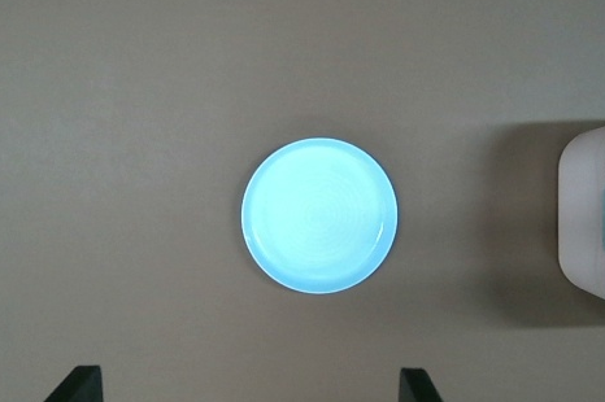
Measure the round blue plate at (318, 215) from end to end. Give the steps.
True span: about 18.7 cm
Endpoints: (320, 138), (320, 293)
Span in the image = 293 - 138 = 155 px
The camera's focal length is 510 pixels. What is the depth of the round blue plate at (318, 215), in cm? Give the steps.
Depth = focal length * true span / span in the image = 510 * 18.7 / 155 = 61.5 cm
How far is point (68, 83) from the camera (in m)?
0.602
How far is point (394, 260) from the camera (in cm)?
62.5
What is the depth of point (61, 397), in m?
0.129
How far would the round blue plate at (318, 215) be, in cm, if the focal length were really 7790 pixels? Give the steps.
Depth = focal length * true span / span in the image = 7790 * 18.7 / 155 = 939.8 cm
